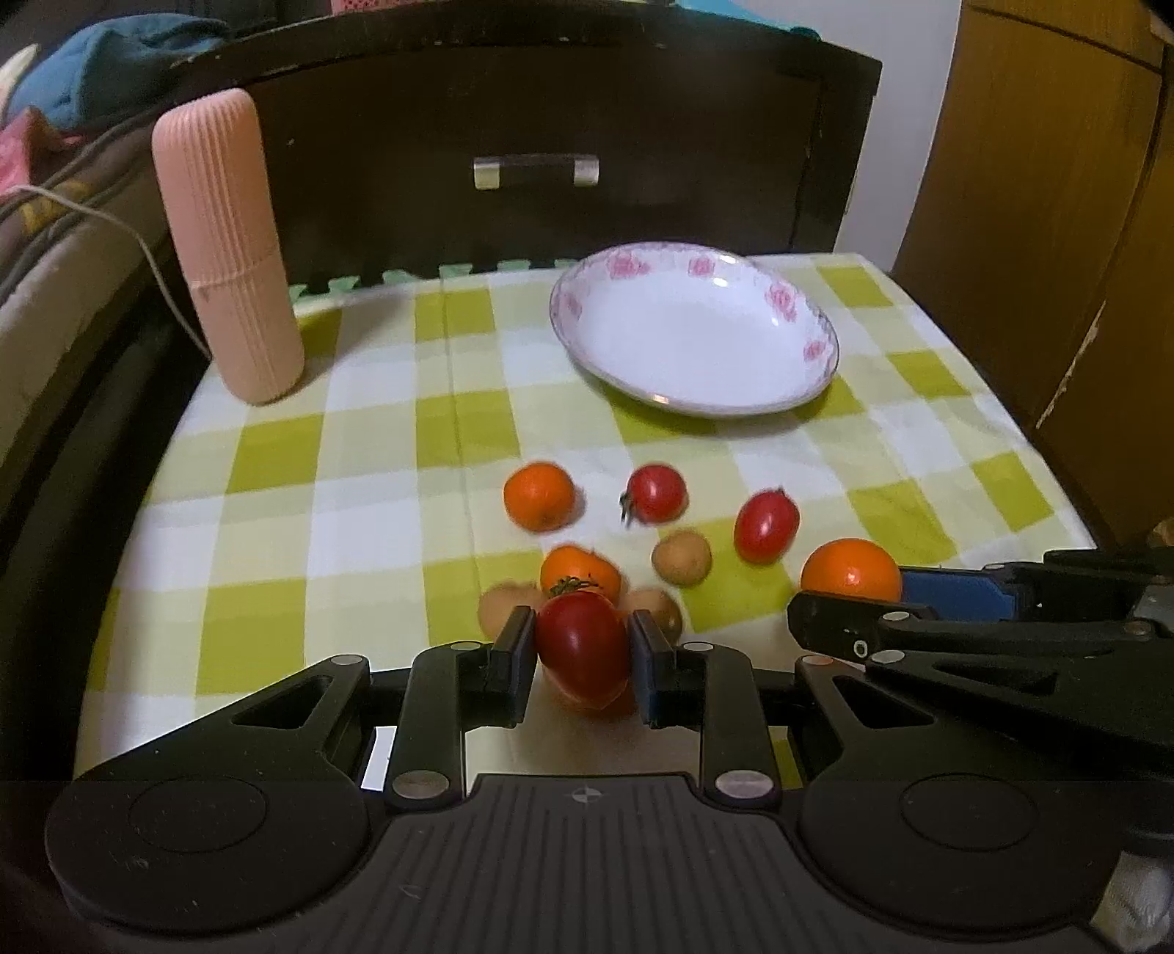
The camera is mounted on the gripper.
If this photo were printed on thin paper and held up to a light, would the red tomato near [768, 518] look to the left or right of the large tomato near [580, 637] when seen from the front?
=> right
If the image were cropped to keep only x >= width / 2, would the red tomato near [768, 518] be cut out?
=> no
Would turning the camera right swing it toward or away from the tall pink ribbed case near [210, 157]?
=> away from
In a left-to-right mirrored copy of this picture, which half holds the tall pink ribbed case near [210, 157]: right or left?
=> right
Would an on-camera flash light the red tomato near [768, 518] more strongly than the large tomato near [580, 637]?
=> no
